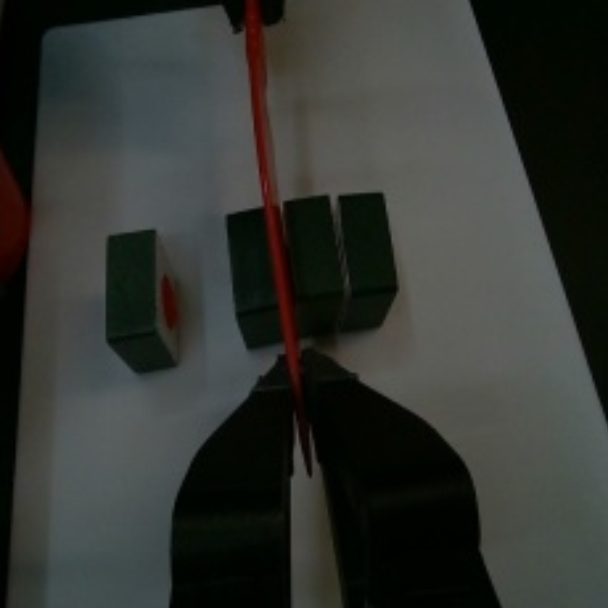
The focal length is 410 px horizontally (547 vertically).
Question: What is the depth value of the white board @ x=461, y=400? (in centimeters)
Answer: 17.6 cm.

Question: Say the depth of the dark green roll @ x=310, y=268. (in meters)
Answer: 0.159 m.

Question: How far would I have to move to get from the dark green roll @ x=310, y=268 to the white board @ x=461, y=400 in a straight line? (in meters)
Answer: 0.079 m.

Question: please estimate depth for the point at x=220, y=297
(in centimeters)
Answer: 19.1 cm.

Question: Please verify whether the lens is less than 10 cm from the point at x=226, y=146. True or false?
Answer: False.

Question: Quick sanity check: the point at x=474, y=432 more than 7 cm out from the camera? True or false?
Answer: True.

